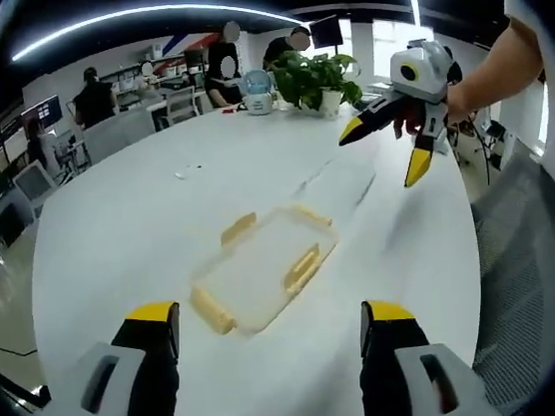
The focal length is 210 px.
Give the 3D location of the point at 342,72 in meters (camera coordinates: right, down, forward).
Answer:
(0.269, -0.558, 0.708)

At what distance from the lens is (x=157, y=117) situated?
8.209 ft

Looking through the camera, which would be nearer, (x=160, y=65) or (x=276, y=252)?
(x=276, y=252)

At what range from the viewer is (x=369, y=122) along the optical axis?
10.27 inches

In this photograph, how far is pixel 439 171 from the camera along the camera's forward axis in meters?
0.41

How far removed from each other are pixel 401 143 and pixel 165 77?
547.9cm

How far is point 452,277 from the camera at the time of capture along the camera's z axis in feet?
0.63

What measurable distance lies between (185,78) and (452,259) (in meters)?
5.12

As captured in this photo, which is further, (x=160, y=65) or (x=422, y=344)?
(x=160, y=65)

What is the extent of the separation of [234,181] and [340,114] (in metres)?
0.66

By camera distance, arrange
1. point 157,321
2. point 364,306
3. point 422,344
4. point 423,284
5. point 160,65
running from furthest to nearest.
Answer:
point 160,65
point 423,284
point 364,306
point 157,321
point 422,344

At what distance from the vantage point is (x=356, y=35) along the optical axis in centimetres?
396.2

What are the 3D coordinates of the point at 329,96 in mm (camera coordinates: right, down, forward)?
(196, -417, 694)

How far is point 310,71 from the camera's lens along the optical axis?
0.64 metres

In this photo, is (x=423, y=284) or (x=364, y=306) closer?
(x=364, y=306)

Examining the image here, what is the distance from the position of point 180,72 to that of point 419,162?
582.3 cm

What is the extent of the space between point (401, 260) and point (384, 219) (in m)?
0.08

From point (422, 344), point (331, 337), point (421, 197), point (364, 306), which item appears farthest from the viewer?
point (421, 197)

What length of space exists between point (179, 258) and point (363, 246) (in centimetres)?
24.6

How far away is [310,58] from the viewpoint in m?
0.70

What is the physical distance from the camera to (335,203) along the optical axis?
0.33m

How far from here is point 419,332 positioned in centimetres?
6.4

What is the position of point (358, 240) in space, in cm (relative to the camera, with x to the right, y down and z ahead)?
(10.8, 4.4, 26.5)
